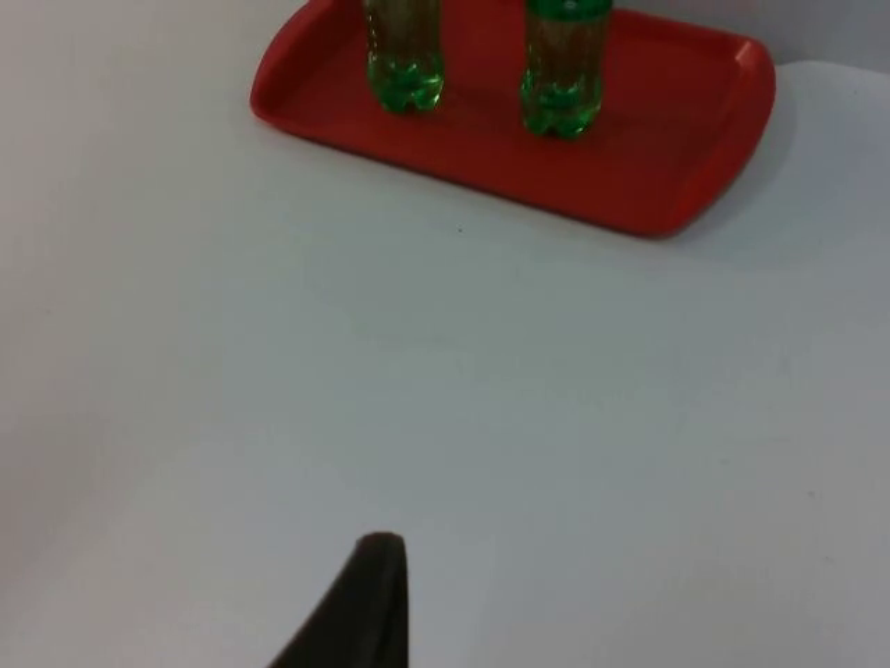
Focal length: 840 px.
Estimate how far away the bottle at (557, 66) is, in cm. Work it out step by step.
True size ≈ 5.1 cm
Opposite edges: (527, 65), (599, 69)
Size in the image = √((599 − 527)² + (69 − 65)²) = 72 px
Distance from the camera = focal length × true size ÷ size in the image = 840 × 5.1 ÷ 72 = 59.5 cm
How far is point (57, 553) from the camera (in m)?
0.434
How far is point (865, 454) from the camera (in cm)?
45.7
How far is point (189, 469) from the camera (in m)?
0.463
